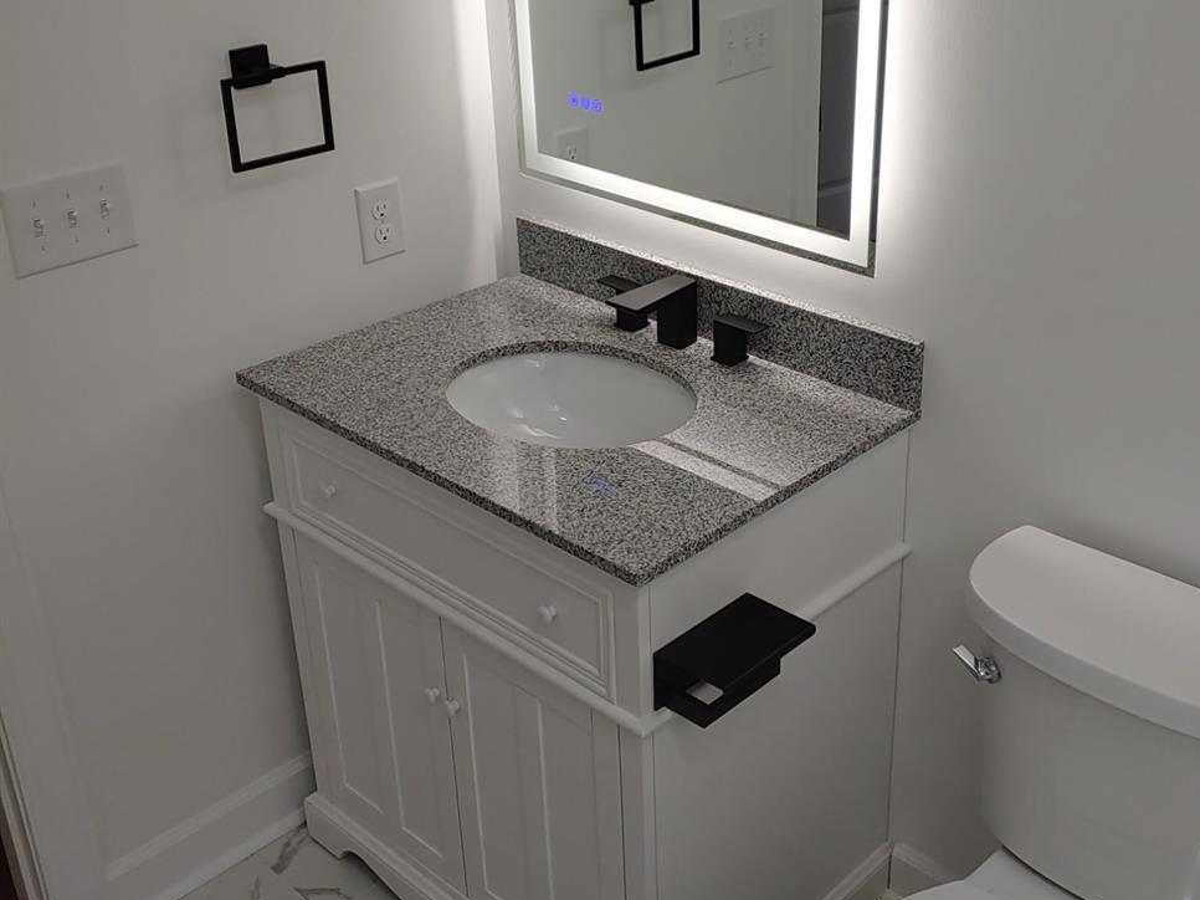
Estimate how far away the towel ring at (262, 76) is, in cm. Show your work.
Endpoints: (262, 44), (262, 170)
True size ~ 17.8 cm
Size in pixels = 170 - 44 = 126 px
Focal length ~ 1350 px
Distance = focal length * true size / size in pixels = 1350 * 17.8 / 126 = 190.7 cm
